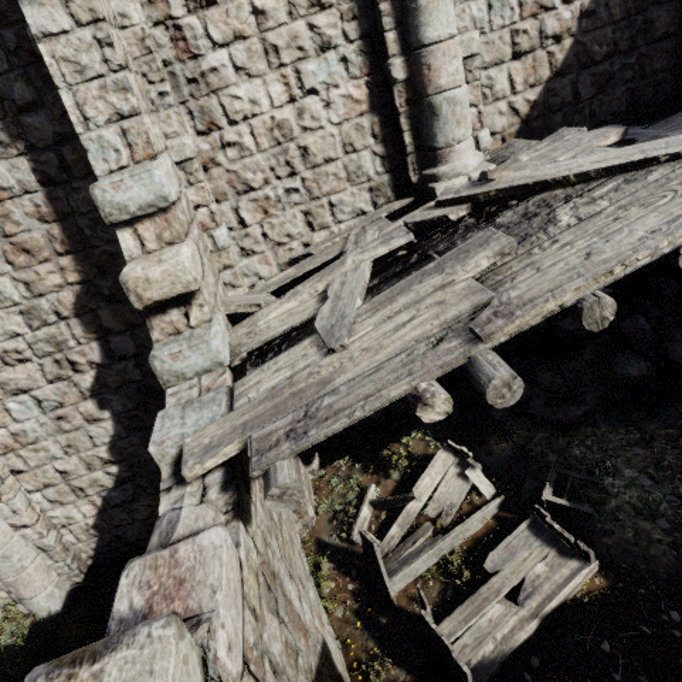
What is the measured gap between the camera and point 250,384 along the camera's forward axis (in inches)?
186

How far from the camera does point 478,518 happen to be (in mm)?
7202

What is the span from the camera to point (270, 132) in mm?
6397

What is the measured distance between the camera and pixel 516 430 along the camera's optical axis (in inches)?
325

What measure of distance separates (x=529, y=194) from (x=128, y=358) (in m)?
6.50

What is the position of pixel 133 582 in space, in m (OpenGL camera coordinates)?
(-1.44, -1.67, -3.31)

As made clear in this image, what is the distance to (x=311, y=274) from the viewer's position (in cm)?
644

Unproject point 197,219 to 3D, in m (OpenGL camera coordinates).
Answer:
(-2.09, 1.80, -6.48)

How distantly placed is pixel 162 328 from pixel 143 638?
3679 mm

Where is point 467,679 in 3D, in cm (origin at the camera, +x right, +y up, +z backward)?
(139, -369, -534)

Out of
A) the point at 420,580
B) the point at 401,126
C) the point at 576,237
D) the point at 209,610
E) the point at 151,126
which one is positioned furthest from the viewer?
the point at 420,580

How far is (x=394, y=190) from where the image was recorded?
715cm

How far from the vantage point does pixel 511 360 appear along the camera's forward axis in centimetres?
867

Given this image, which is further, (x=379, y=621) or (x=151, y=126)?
(x=379, y=621)

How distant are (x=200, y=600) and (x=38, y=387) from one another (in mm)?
6070

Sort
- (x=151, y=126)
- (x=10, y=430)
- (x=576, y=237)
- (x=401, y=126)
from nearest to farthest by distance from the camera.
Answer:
(x=576, y=237), (x=151, y=126), (x=401, y=126), (x=10, y=430)

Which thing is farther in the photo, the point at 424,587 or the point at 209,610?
the point at 424,587

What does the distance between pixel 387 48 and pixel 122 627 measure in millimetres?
6841

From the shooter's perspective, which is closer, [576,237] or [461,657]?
[576,237]

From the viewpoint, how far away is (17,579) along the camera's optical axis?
27.5ft

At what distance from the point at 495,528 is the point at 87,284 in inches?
285

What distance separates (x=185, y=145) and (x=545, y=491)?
6998 millimetres

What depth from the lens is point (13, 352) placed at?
7.11 meters
